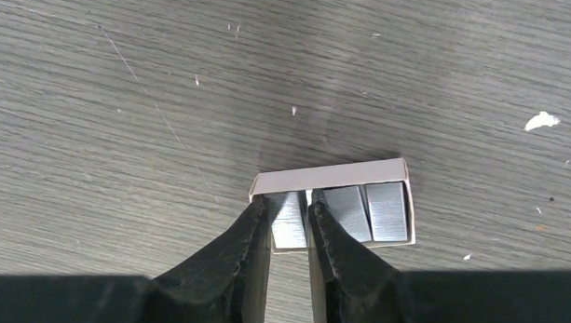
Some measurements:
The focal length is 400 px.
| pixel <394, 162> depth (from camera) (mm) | 142 |
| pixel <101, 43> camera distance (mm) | 136 |
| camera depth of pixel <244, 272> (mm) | 82 |
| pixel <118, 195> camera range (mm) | 169 |
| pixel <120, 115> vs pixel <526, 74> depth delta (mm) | 25 |
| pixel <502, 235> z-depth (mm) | 156 |
